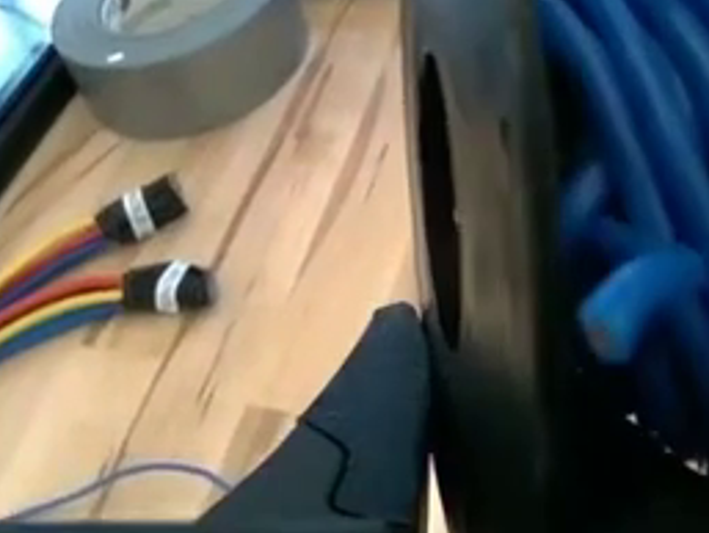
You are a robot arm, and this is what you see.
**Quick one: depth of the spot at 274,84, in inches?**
The range from the camera to the spot at 274,84 is 18.9 inches.

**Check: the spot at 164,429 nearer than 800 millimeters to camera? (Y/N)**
Y

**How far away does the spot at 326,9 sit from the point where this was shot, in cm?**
The spot at 326,9 is at a depth of 52.7 centimeters.

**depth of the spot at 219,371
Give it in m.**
Looking through the camera, the spot at 219,371 is about 0.369 meters away.

